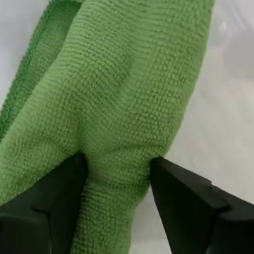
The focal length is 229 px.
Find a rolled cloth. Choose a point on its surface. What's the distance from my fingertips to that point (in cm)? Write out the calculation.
Where the fingertips would meet: at (118, 169), depth ≈ 11.0 cm
Rolled cloth: at (118, 151), depth ≈ 9.8 cm
Forward = object depth - fingertip depth = 9.8 - 11.0 = -1.2 cm
Right of the fingertips ≈ -0.1 cm
Down from the fingertips ≈ -1.0 cm
Straight-line distance = sqrt(forward^2 + right^2 + down^2) = sqrt((-1.2)^2 + (-0.1)^2 + (-1.0)^2) = 1.6 cm
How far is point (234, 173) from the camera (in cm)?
12.3
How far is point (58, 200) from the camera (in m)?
0.07
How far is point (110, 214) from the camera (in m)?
0.10
